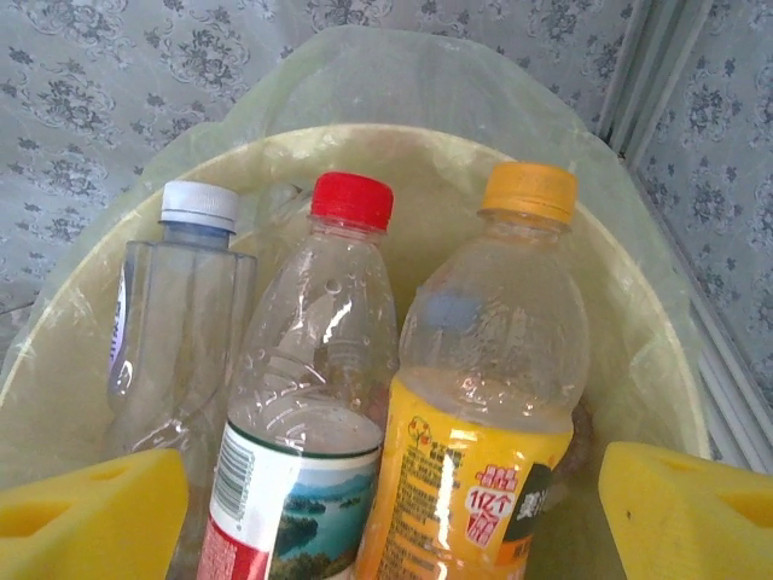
1. Which side edge, right or left, could the orange cap near (x=540, y=190) reach only after the longer sideways trip?
left
2. Sweeping a sheet leftward across the whole view, which ends up covered last: the white cap near (x=191, y=202) or the orange cap near (x=540, y=190)?
the white cap
3. When adding a border on one side to centre the white cap near (x=191, y=202), which side is left without a border, right or left?
right
4. If a flash went off at the camera, which object would its light reach last, the bottle near (x=489, y=380) or the white cap near (x=191, y=202)?
the white cap
5. Would an on-camera flash light the white cap near (x=191, y=202) more strongly than the bottle near (x=489, y=380)?
no
